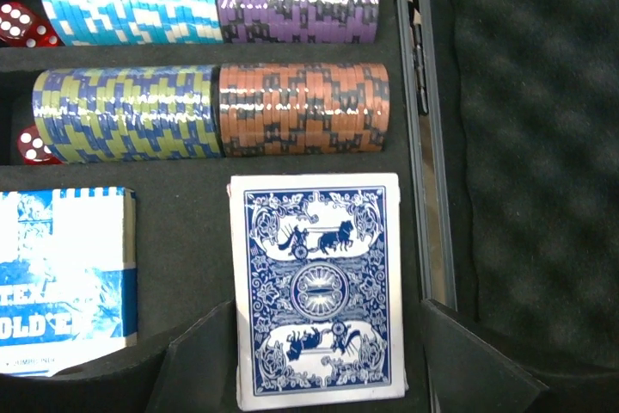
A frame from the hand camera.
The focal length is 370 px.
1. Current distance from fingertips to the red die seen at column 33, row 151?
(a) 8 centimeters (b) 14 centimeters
(b) 14 centimeters
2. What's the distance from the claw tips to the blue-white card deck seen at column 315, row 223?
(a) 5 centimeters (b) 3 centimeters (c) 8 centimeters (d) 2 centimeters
(b) 3 centimeters
